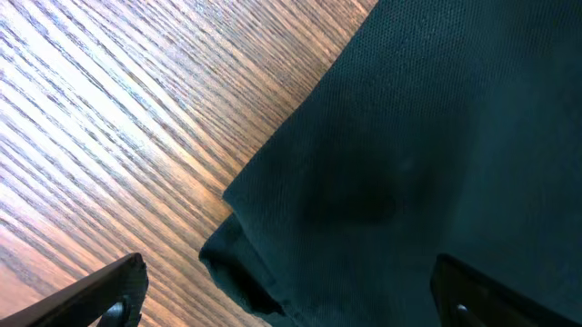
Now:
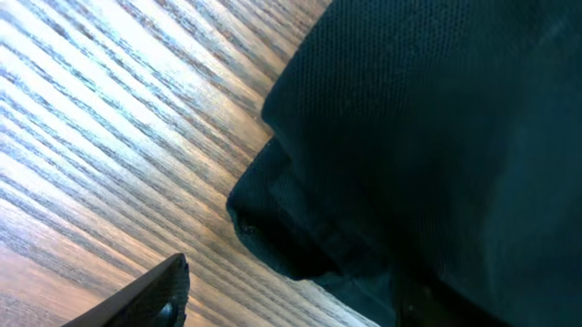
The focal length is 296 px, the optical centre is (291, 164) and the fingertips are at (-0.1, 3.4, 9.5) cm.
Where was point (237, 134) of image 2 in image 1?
[208, 210]
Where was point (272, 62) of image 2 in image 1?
[234, 167]
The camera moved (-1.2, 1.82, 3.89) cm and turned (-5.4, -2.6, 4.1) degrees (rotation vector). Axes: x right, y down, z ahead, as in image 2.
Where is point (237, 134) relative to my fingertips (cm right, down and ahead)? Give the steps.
In image 1: (208, 210)
Lens distortion: small
With the camera's turn undone = (208, 210) rotated by (5.4, 2.6, -4.1) degrees = (226, 187)
Shift in y = 187 - 134 = 53 px
Pixels from centre = 187 - 164 = 23 px
Depth = (focal length · move down - pixels from centre · move ahead) / shift = (296 · 1.82 - 23 · 3.89) / 53 = (538.72 - 89.47) / 53 = 449.25 / 53 = 8.5 cm
Right of the camera = (x - centre x) · depth / focal length = (237 - 291) · 8.5 / 296 = -1.6 cm
Down from the camera = (y - centre y) · depth / focal length = (134 - 164) · 8.5 / 296 = -0.9 cm
From the fingertips = (right, down, depth) - fingertips = (-1.6, -0.9, 8.5) - (-0.1, 3.4, 9.5) = (-1.5, -4.3, -1.0) cm
Between the fingers? no
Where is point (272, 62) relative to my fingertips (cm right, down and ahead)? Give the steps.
In image 1: (234, 167)
Lens distortion: small
With the camera's turn undone = (234, 167) rotated by (5.4, 2.6, -4.1) degrees = (247, 143)
Shift in y = 143 - 62 = 81 px
Pixels from centre = 143 - 164 = -21 px
Depth = (focal length · move down - pixels from centre · move ahead) / shift = (296 · 1.82 - (-21) · 3.89) / 81 = (538.72 - (-81.69)) / 81 = 620.41 / 81 = 7.7 cm
Right of the camera = (x - centre x) · depth / focal length = (272 - 291) · 7.7 / 296 = -0.5 cm
Down from the camera = (y - centre y) · depth / focal length = (62 - 164) · 7.7 / 296 = -2.7 cm
From the fingertips = (right, down, depth) - fingertips = (-0.5, -2.7, 7.7) - (-0.1, 3.4, 9.5) = (-0.4, -6.1, -1.8) cm
Between the fingers? no
